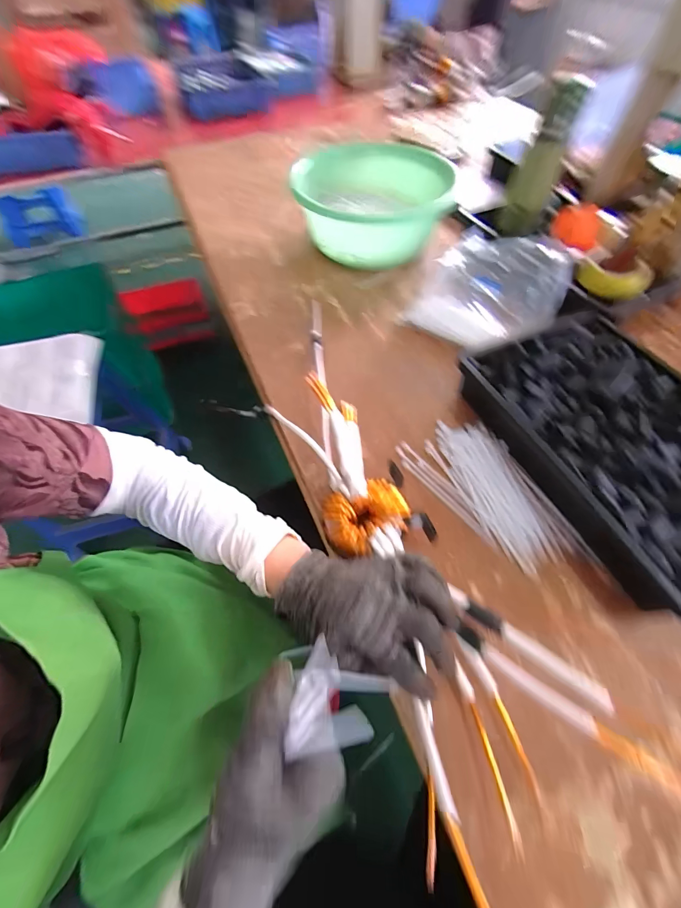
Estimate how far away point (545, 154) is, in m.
0.564
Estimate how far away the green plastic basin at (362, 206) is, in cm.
72.6
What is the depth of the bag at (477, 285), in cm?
59.2
